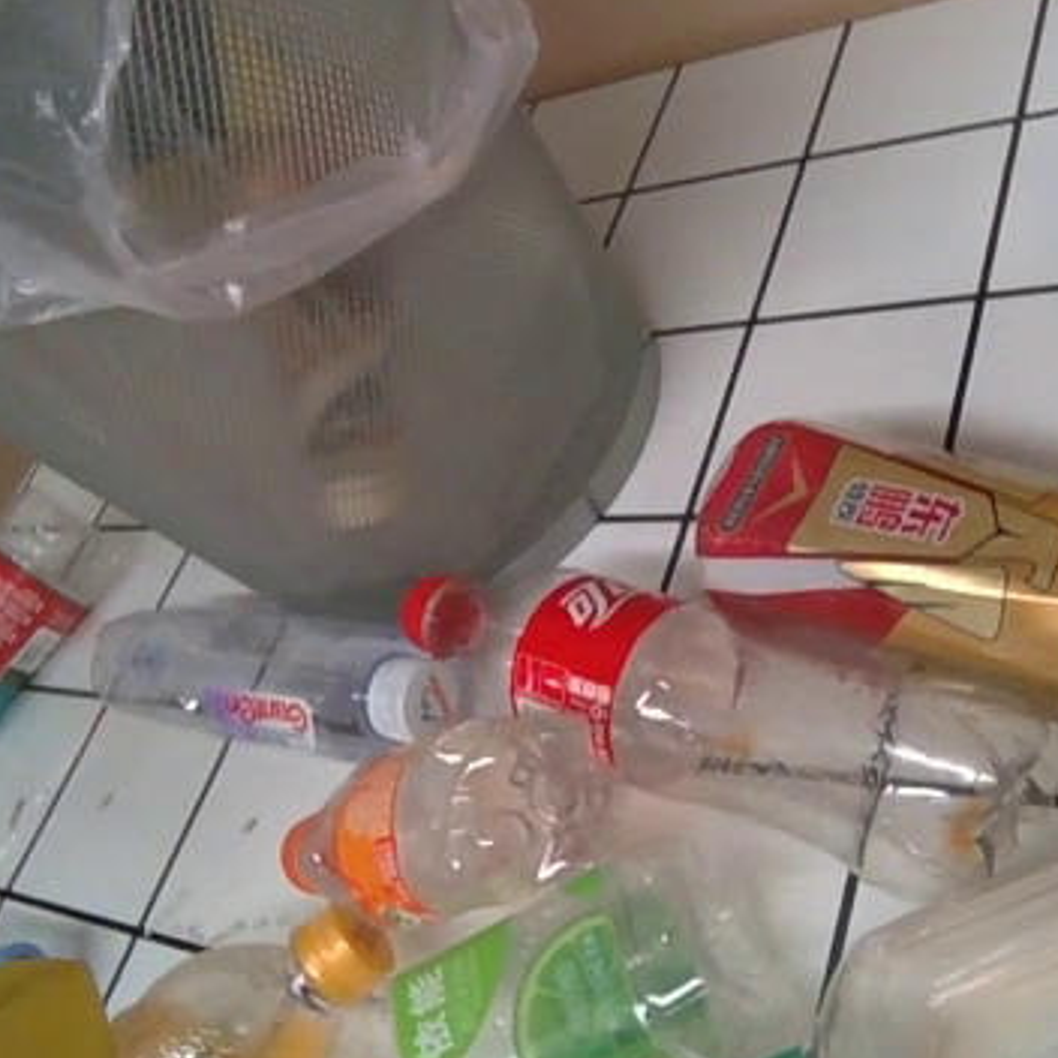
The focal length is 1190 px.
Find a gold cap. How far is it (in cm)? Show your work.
Position in the image: (344, 954)
Edges: (310, 983), (367, 926)
Span in pixels = sqrt((367 - 310)^2 + (983 - 926)^2) = 81 px
True span ≈ 2.5 cm
Depth = focal length * true span / span in pixels = 1190 * 2.5 / 81 = 36.7 cm
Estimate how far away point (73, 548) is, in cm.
63.1
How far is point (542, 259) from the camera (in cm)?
44.1
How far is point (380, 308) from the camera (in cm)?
38.6
